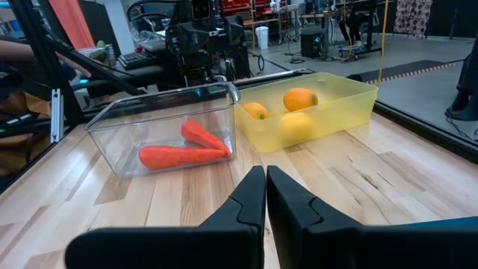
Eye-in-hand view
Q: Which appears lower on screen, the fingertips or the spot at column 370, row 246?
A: The spot at column 370, row 246 is lower in the image.
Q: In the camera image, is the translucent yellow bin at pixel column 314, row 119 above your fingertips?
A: Yes.
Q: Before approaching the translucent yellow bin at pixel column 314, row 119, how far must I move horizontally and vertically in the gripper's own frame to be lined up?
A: Shift 5 in to the right and 3 in down.
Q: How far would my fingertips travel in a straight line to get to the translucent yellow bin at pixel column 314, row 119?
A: 14 in in a straight line.
